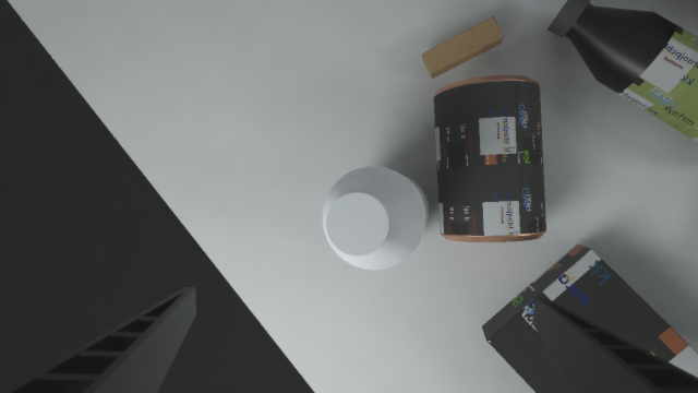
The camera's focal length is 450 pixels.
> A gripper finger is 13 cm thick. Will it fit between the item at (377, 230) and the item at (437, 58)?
no
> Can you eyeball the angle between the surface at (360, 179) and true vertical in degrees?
27
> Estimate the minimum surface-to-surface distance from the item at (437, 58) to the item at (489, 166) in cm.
2
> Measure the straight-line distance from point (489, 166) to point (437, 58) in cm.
11
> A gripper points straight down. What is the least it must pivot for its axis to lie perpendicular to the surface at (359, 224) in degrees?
0
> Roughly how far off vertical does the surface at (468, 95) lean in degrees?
67
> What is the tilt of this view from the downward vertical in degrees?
11
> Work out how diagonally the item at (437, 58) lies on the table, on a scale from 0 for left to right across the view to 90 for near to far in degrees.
25
